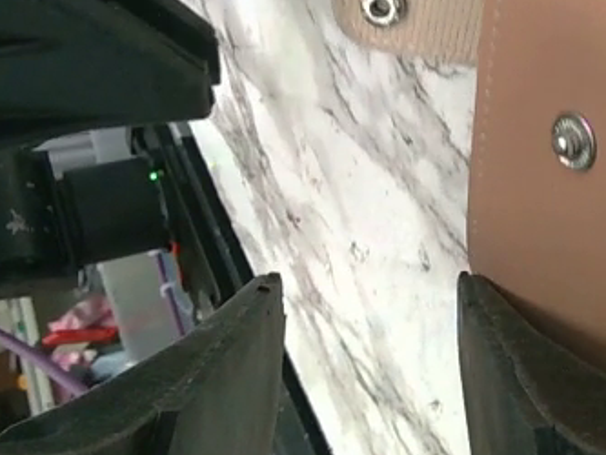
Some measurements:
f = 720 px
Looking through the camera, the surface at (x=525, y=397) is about 8.0 centimetres away.
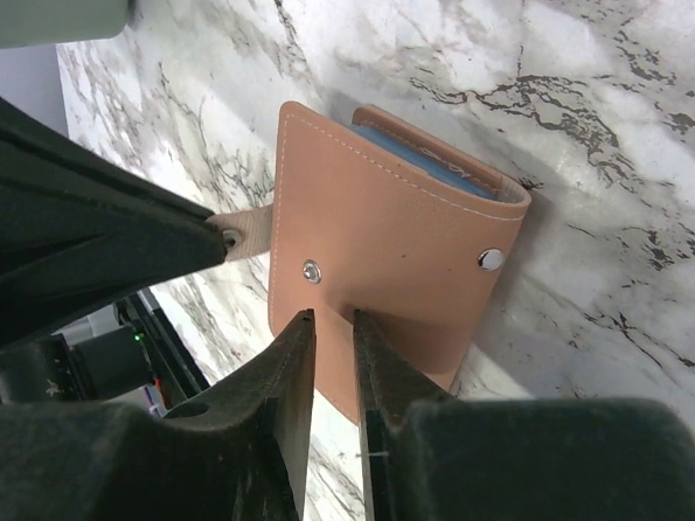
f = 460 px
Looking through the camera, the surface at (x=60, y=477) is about 3.1 centimetres away.
